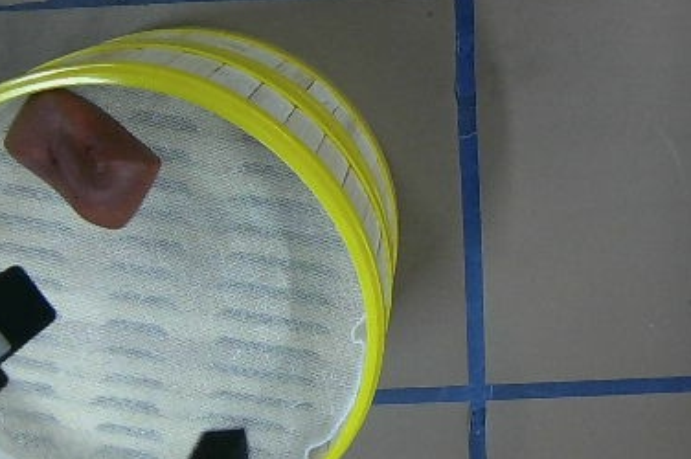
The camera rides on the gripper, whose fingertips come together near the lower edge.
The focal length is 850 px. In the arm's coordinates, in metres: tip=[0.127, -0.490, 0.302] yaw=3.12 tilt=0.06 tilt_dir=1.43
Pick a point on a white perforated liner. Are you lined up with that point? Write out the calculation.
White perforated liner: at (212, 314)
Where the gripper would land: (466, 145)
Error right in the image ≈ -0.120 m
Error up in the image ≈ -0.062 m
Image right, in the arm's axes = (cos(yaw), sin(yaw)) = (cos(3.12), sin(3.12)) = (-1.000, 0.022)
Image up, in the arm's axes = (-sin(yaw), cos(yaw)) = (-0.022, -1.000)
Move = error right × image right + error up × image up = -0.120 × (-1.000, 0.022) + (-0.062) × (-0.022, -1.000) = (0.121, 0.059) m
Target = tip + move = (0.127, -0.490) + (0.121, 0.059) = (0.248, -0.431) m
Length of the move = √(0.121² + 0.059²) = 0.135 m
Lined up (within 0.02 m)? 0.135 ≥ 0.02, so no
